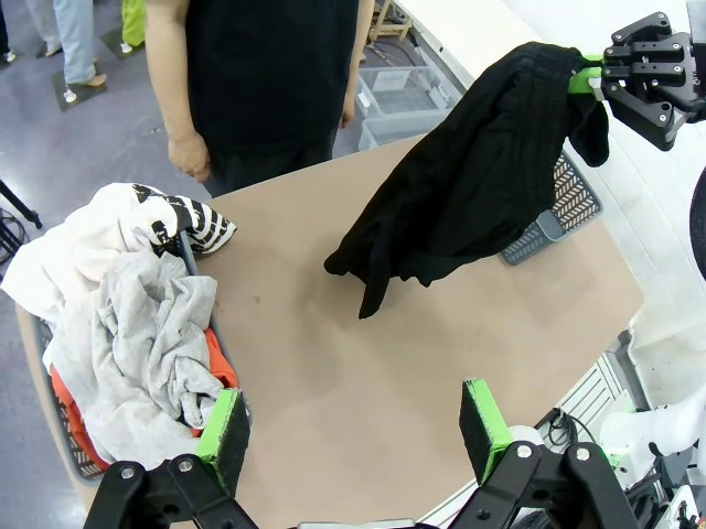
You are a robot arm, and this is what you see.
Who's closer to the camera, the spot at pixel 39,67 or the spot at pixel 88,281?
the spot at pixel 88,281
By what amount is the spot at pixel 532,339 deeper than the spot at pixel 455,155?
0.353 meters
Report the depth value at the spot at pixel 535,288.
0.719 meters
